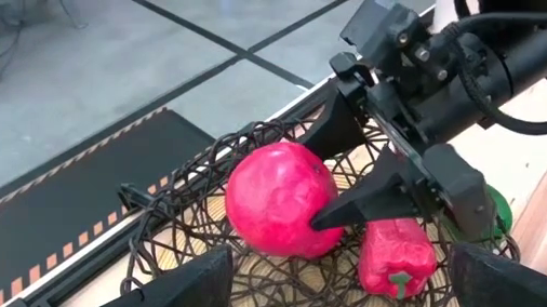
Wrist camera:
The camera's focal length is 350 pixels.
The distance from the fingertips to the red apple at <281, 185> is 13.2 cm.
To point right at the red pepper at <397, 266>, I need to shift 6.7 cm to the right and 10.6 cm down.
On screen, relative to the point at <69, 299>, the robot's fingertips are higher.
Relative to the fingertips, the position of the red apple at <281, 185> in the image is higher.
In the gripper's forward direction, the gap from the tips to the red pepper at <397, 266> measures 17.3 cm.
